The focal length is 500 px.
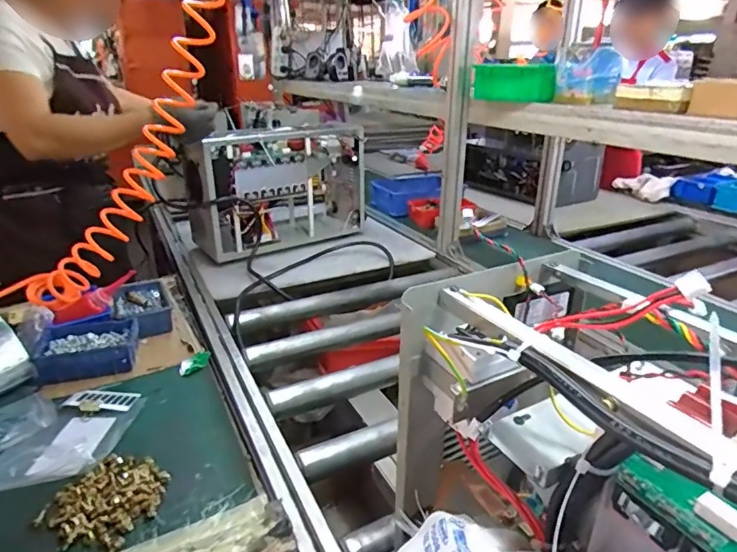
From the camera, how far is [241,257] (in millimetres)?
1310

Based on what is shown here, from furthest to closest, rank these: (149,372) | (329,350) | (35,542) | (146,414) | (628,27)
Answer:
(628,27), (329,350), (149,372), (146,414), (35,542)

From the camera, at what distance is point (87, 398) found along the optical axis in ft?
2.377

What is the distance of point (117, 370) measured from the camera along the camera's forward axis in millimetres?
797

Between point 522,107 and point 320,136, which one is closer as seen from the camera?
point 522,107

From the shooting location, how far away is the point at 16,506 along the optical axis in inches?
22.34

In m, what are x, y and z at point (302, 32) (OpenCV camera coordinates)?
(-0.324, -1.197, 2.438)

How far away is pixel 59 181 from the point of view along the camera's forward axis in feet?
3.768

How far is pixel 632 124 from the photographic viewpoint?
0.838 meters

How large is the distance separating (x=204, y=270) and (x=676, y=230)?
1.530 metres

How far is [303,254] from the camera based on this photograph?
1.380 metres

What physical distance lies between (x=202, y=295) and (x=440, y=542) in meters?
0.960

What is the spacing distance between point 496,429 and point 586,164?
1685 mm

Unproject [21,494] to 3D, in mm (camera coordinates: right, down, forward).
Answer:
(-409, 257, 583)

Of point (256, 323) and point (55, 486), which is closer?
point (55, 486)

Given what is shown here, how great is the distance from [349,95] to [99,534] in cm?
161.0

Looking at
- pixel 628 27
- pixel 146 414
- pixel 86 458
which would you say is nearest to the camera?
pixel 86 458

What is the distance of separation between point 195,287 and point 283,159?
0.396 m

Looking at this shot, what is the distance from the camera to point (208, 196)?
117.9 cm

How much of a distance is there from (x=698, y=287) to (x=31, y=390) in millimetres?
877

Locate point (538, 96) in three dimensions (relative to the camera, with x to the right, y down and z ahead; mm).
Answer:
(354, -373, 1033)

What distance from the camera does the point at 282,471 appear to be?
630mm

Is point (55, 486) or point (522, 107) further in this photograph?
point (522, 107)
